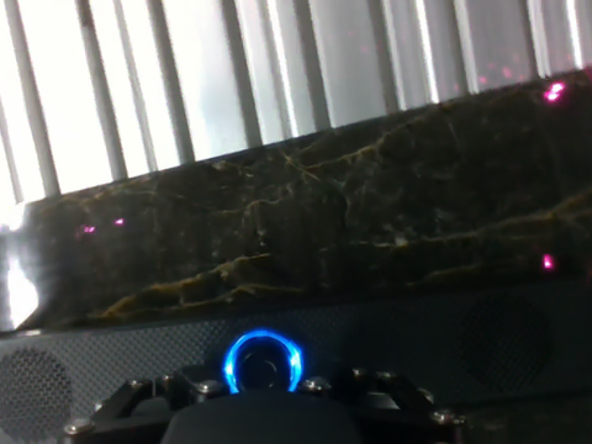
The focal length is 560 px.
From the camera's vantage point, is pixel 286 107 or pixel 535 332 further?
pixel 286 107

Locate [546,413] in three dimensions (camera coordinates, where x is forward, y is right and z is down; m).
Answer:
(0.308, 0.135, 0.103)

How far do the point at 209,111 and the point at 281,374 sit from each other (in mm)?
141

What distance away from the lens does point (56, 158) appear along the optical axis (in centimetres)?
29.5

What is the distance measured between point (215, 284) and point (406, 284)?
10.3 cm

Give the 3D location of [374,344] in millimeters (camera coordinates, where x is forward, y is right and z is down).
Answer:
(249, 35, 54)

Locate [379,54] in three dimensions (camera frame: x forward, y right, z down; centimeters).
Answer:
(29.1, 4.3, -8.7)

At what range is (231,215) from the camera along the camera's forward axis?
297 mm

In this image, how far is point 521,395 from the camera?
25.0 centimetres

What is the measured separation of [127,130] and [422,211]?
0.163 meters

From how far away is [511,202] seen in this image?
0.297m

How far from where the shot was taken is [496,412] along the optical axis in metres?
0.308

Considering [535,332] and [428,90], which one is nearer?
[535,332]

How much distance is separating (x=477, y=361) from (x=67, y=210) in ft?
0.719

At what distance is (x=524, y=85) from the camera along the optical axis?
0.959 feet

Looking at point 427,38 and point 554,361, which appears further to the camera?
point 427,38

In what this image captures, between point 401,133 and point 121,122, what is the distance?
0.487 feet

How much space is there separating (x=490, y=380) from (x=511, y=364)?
11 mm

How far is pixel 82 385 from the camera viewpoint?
0.250m

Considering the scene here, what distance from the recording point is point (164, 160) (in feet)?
0.970

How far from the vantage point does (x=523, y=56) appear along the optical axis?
0.957 ft
